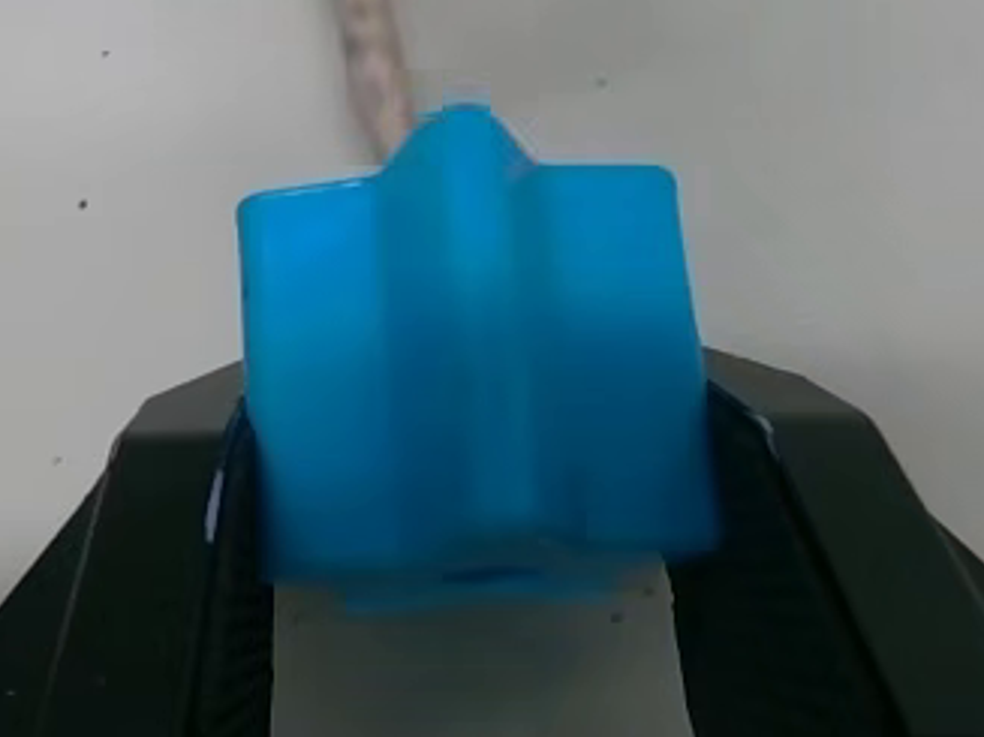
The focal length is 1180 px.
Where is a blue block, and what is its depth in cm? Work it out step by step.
Location: (476, 383)
Edges: (447, 111), (495, 587)
Size in pixels = sqrt((495 - 447)^2 + (587 - 111)^2) = 478 px
Physical size: about 3.2 cm
Distance = focal length * physical size / size in pixels = 1180 * 3.2 / 478 = 7.9 cm
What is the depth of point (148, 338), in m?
0.102
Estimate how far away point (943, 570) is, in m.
0.064
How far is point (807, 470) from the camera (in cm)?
7.0
